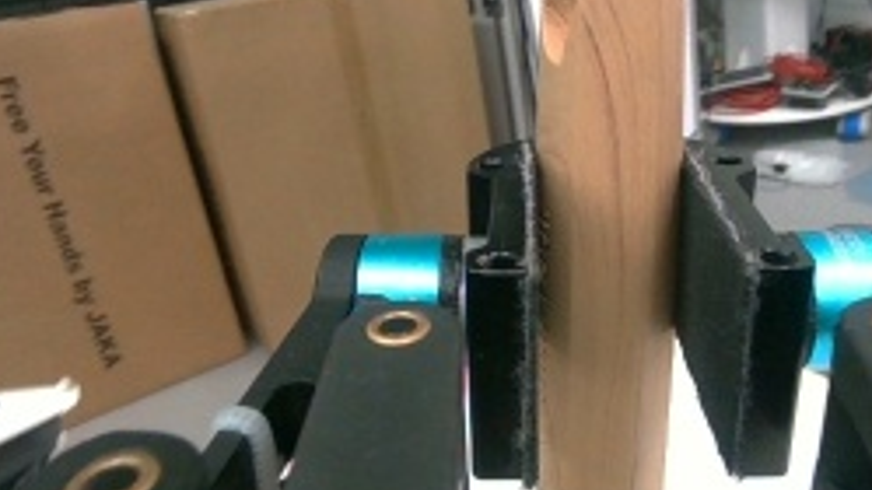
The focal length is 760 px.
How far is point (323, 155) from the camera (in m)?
1.784
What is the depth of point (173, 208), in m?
1.673
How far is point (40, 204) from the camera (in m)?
1.525
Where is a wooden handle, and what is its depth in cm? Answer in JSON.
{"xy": [611, 145], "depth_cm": 9.2}
